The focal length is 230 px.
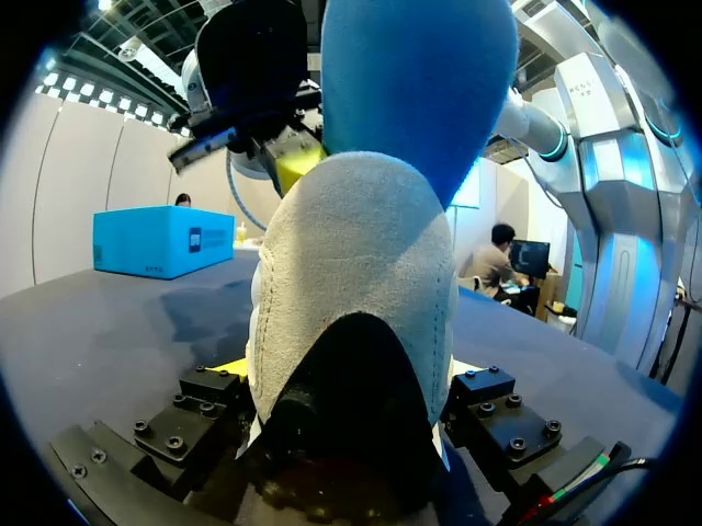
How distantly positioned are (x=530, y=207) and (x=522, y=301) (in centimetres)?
146.6

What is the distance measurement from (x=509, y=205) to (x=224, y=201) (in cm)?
341.0

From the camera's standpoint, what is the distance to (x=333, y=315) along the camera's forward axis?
0.062 meters

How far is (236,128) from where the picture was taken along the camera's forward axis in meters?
0.105

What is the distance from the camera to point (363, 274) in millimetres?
63

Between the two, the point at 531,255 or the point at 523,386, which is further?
the point at 531,255

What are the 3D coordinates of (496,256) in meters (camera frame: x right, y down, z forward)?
(1.250, -0.097, 1.692)

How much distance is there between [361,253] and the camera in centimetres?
6.3

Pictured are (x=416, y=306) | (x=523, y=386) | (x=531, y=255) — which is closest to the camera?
(x=416, y=306)

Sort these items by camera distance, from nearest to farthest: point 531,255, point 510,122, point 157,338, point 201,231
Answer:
point 157,338, point 510,122, point 201,231, point 531,255

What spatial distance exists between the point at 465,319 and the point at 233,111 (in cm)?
34.4

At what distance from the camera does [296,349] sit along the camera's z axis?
0.062 m

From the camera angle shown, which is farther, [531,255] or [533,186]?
[533,186]

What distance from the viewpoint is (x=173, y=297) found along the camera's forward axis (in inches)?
10.32

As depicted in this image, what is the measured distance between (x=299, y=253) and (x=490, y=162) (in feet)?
9.308

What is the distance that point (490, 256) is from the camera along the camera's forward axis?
1710mm

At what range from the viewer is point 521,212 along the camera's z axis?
2.300 m

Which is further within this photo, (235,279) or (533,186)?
(533,186)

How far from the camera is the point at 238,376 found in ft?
0.253

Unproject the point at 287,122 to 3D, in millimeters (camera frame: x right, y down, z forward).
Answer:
(-38, -90, 118)

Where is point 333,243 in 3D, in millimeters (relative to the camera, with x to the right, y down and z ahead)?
(-4, -7, 64)

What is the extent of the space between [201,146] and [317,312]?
117mm

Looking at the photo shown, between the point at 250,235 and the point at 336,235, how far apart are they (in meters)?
2.713
